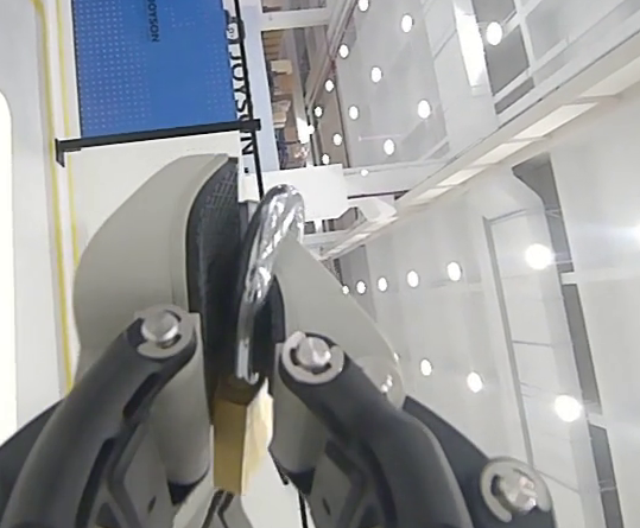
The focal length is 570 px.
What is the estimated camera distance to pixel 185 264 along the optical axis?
0.359 feet

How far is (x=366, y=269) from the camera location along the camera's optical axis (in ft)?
28.270

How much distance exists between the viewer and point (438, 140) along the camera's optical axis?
7111 millimetres

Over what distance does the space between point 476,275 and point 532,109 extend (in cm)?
217.8

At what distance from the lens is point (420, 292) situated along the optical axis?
7.844 meters

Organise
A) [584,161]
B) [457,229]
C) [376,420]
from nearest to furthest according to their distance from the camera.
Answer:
[376,420] < [584,161] < [457,229]

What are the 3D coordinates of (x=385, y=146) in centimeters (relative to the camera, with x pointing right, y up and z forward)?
(87.7, 158.1, 771.5)

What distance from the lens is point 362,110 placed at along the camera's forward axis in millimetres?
7581

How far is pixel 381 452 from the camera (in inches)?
3.19

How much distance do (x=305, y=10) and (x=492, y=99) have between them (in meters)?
2.600

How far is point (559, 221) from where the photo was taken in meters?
6.408

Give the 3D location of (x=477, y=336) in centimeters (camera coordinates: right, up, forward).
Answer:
(187.6, -85.6, 717.0)

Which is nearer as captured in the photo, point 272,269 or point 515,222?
point 272,269

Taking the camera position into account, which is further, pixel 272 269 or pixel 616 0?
pixel 616 0

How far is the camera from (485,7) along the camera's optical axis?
6370mm

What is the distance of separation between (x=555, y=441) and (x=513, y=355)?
98.0cm

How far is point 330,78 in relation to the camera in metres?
7.505

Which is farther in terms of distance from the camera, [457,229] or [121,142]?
[457,229]

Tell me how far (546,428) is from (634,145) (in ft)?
10.221

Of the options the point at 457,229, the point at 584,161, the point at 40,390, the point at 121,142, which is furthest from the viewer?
the point at 457,229

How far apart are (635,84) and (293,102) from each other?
3849 mm

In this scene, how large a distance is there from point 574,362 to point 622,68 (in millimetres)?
2994

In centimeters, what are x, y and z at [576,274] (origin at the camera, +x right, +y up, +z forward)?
(264.3, -10.2, 623.0)
